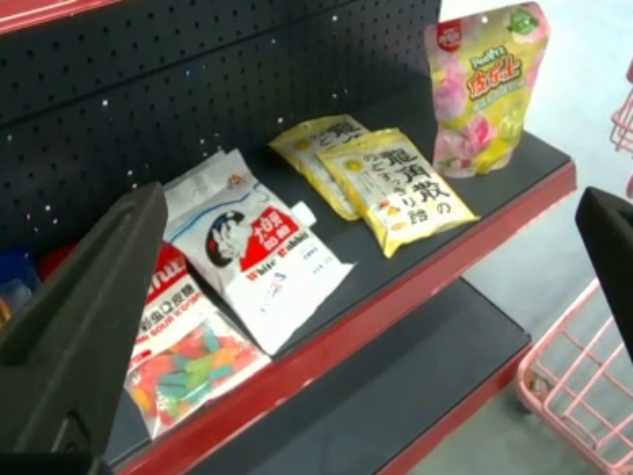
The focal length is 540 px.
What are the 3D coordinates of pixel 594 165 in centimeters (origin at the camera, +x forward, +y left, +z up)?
(153.4, -82.5, 21.1)

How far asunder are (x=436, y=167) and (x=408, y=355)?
40.2 cm

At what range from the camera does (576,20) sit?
2142 mm

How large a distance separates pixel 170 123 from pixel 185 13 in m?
0.13

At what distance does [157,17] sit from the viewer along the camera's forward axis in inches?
22.28

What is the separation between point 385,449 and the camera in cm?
86.0

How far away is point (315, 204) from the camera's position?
0.67 metres

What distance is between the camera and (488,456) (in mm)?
952

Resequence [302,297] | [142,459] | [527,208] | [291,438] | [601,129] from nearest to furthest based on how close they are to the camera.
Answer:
[142,459]
[302,297]
[527,208]
[291,438]
[601,129]

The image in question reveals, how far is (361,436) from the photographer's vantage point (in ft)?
2.87

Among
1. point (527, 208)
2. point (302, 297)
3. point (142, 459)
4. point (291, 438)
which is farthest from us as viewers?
point (291, 438)

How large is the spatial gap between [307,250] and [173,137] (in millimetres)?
230

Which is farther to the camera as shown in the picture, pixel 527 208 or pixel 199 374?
pixel 527 208

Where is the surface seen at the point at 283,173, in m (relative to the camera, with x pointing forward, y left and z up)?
(0.714, 0.044, 0.084)

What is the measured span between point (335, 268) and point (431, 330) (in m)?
0.47

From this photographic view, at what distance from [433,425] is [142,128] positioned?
2.128ft

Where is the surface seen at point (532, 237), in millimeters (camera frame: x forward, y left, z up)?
(1227, -508, -2)

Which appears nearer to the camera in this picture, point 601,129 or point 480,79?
point 480,79

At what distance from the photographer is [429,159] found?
28.56 inches

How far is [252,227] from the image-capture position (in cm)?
59.0

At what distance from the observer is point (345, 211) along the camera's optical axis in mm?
654

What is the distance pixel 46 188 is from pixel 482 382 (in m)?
0.75

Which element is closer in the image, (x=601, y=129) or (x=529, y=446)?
(x=529, y=446)
